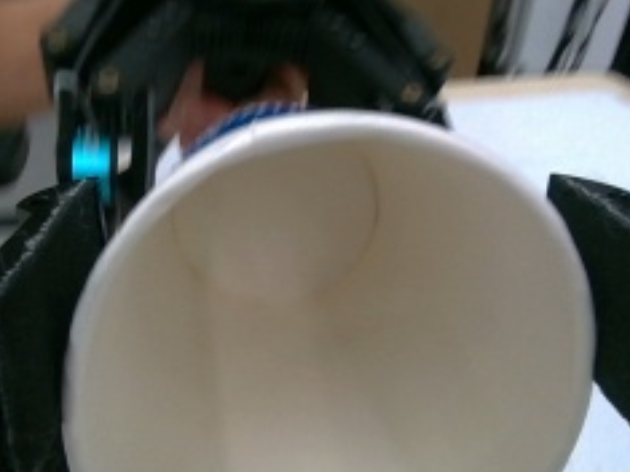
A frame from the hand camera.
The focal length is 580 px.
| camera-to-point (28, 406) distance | 3.0 in |
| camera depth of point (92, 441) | 3.1 in |
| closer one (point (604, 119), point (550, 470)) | point (550, 470) |
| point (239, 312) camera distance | 5.9 in |
